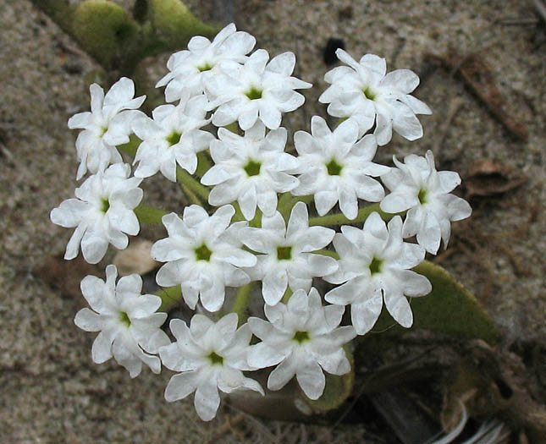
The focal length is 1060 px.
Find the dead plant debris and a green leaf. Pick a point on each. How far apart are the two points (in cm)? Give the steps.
Dead plant debris: at (480, 86), depth ~ 16.4 cm
Green leaf: at (437, 313), depth ~ 12.8 cm
Offset across the image ~ 3.4 cm
Depth offset = 16.4 - 12.8 = 3.6 cm
Total distance = sqrt(offset across the image**2 + depth offset**2) = sqrt(3.4**2 + 3.6**2) = 5.0 cm
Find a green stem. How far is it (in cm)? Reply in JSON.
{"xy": [347, 221], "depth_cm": 11.4}
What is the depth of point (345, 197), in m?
0.109
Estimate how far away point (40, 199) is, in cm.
15.8
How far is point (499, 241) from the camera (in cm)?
15.3
